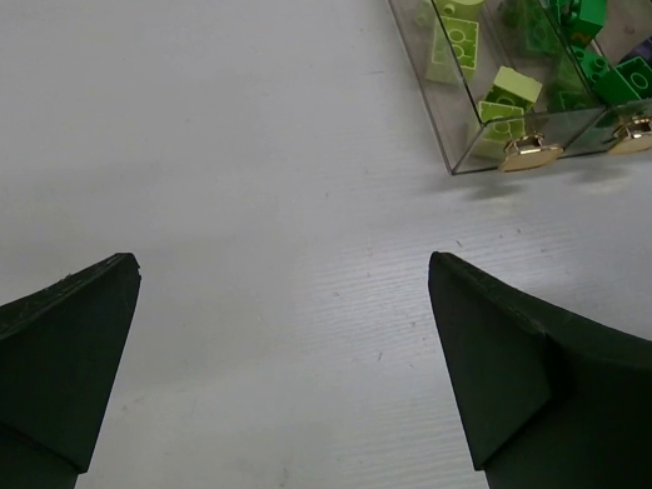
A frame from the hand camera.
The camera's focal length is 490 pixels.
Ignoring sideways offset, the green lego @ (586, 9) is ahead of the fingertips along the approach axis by 0.270 metres.
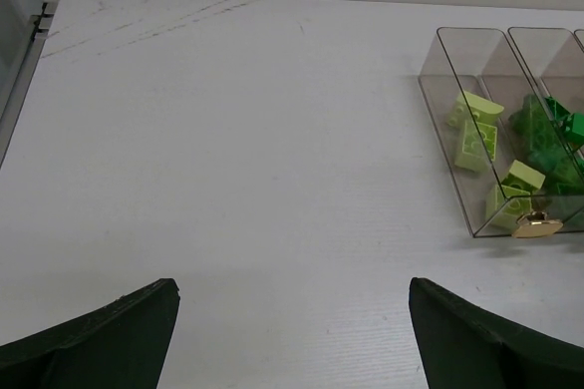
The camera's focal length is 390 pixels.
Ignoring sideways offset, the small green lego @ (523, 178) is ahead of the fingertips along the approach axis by 0.192 metres.
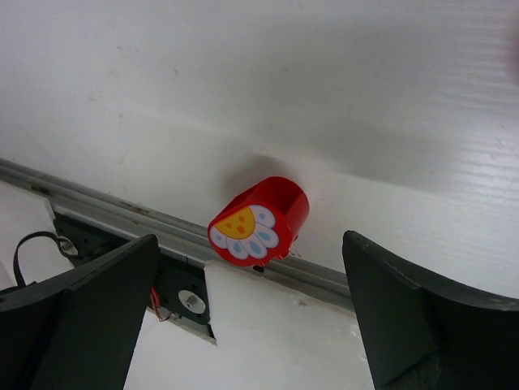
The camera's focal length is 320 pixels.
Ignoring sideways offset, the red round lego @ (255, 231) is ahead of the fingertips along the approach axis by 0.024 metres.
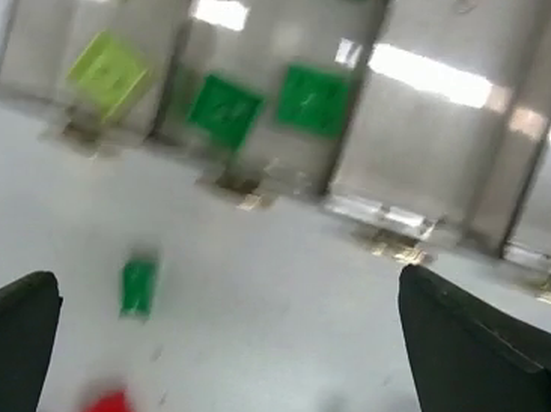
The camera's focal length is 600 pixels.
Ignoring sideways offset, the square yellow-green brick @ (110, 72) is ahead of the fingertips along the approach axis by 0.162 metres.
